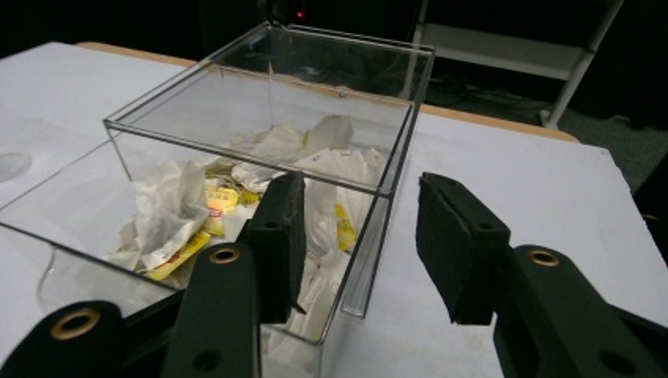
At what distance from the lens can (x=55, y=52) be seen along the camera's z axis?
513mm

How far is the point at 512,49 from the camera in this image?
1.584 meters

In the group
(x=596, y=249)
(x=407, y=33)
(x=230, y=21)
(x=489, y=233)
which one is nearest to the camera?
(x=489, y=233)

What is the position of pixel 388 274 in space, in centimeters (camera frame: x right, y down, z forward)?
(4.0, 6.2, 24.7)

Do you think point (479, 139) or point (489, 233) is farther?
point (479, 139)

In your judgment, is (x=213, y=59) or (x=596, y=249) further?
(x=596, y=249)

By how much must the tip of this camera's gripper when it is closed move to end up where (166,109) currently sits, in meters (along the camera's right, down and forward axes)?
(-0.112, -0.056, 0.098)

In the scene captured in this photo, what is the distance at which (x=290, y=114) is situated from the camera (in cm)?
35.3

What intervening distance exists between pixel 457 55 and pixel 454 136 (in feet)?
4.946

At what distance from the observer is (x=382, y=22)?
144.6 cm

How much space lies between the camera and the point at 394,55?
28.9 cm

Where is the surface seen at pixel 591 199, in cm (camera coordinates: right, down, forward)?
(24.1, 1.0, 31.7)

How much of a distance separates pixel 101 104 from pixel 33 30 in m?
0.716

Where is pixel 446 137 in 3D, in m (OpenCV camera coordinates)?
(0.127, -0.057, 0.383)

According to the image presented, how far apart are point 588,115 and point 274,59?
6.744ft

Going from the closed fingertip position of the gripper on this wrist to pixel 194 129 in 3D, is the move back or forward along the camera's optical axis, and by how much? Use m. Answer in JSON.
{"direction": "forward", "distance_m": 0.128}

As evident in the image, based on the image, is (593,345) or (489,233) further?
(489,233)

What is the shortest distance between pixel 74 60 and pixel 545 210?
0.632 metres

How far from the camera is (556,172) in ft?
1.130

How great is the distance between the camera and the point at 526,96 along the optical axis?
1.893 m

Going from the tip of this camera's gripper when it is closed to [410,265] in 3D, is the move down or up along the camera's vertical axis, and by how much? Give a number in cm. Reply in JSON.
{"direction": "down", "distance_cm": 5.0}

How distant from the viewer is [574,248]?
10.73 inches

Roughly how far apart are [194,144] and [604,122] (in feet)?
7.185

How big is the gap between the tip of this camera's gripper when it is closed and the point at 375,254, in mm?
76

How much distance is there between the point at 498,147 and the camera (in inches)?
14.69

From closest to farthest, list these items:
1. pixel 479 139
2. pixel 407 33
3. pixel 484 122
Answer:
pixel 479 139
pixel 484 122
pixel 407 33

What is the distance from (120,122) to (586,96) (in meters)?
2.155
